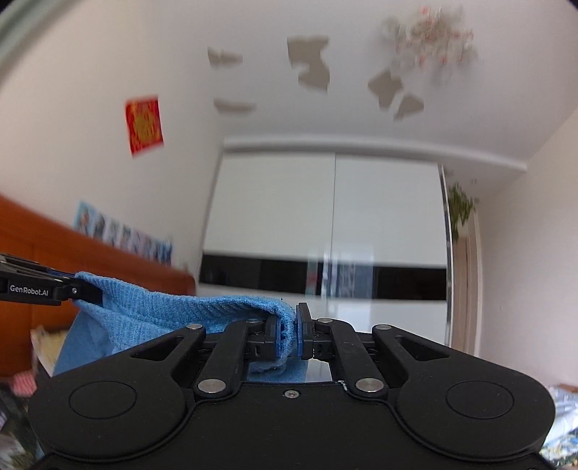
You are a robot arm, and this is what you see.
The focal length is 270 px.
What's the distance between the spot at pixel (477, 306) and the spot at pixel (162, 136)? Use m.
3.93 m
Could you tell me how far apart the spot at pixel (378, 205) and the spot at pixel (493, 236) really are? Use m.
1.96 m
In terms of distance from the camera, does the spot at pixel (493, 236) exceed the spot at pixel (378, 205)? Yes or no?
yes
The spot at pixel (477, 306) or the spot at pixel (142, 67), farther from camera?
the spot at pixel (477, 306)
How far off is the spot at pixel (160, 139) from the spot at pixel (197, 34)? Use m.
0.78 m
I need to know if the spot at pixel (197, 34) is closer than 2.6 m to the camera. Yes or no?
yes
